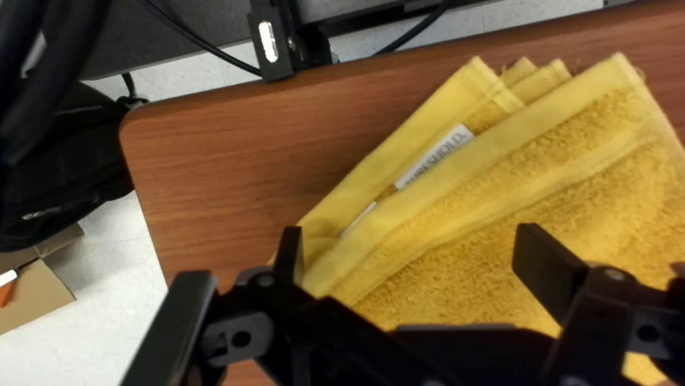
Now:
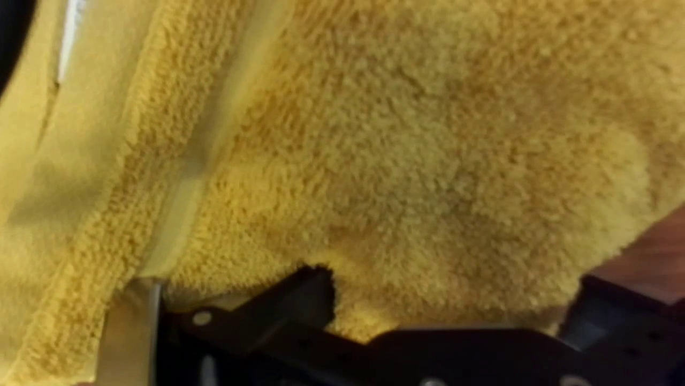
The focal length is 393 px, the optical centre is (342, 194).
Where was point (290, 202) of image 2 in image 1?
out of view
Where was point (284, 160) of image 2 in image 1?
out of view
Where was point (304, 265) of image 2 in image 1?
out of view
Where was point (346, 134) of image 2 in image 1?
out of view
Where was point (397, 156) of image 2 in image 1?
out of view
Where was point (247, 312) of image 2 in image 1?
on the gripper
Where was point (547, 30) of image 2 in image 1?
out of view
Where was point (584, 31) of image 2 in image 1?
out of view
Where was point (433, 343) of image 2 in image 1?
on the gripper
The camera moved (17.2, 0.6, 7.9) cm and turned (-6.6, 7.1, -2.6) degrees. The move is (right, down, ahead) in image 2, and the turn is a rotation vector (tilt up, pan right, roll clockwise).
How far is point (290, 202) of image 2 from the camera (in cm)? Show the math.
In image 1: out of view, so can't triangulate
Depth by eye ≈ 11.7 cm
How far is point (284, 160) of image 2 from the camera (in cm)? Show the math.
In image 1: out of view, so can't triangulate
Depth by eye ≈ 11.4 cm
